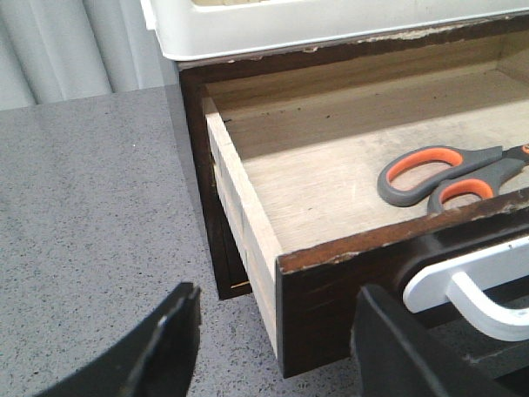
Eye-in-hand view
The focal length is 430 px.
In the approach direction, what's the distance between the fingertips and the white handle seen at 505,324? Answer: Around 0.039 meters forward.
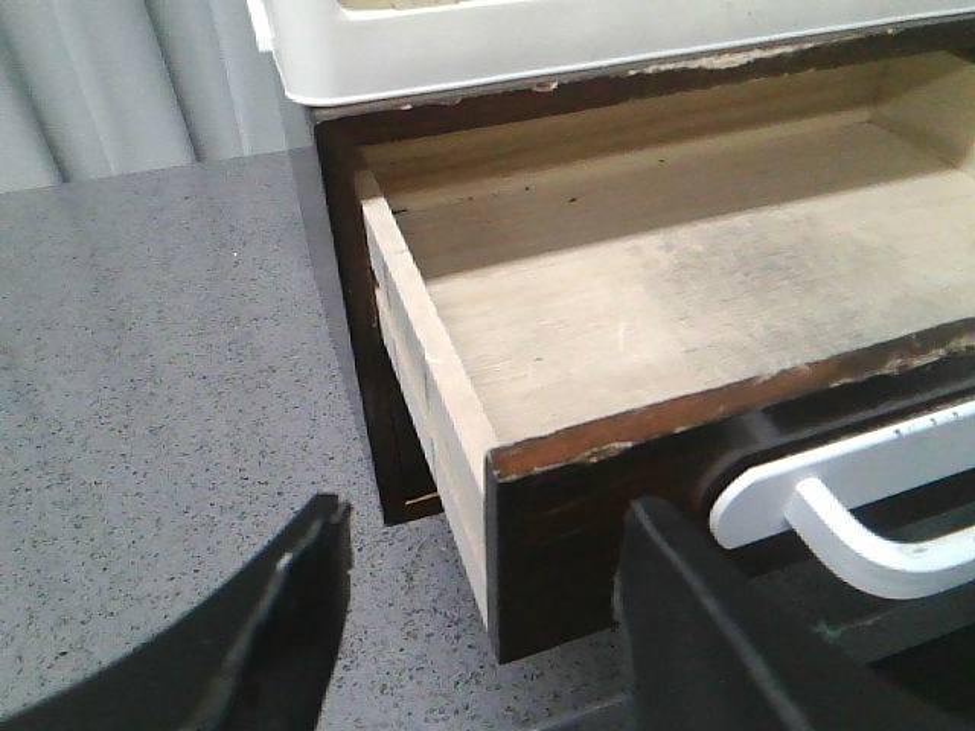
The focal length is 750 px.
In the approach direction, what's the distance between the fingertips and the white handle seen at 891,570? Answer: Around 0.039 meters forward.
